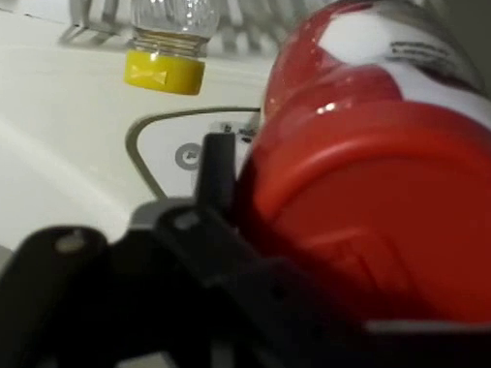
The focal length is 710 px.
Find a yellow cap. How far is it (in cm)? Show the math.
Position in the image: (160, 72)
Endpoints: (125, 66), (202, 79)
Span in pixels = √((202 - 125)² + (79 - 66)²) = 78 px
Real span ≈ 3.7 cm
Distance = focal length · real span / span in pixels = 710 · 3.7 / 78 = 33.7 cm
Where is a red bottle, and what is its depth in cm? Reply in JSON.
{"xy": [388, 188], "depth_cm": 13.0}
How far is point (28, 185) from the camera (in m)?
0.42
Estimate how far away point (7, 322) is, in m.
0.10
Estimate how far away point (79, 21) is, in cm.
46.9
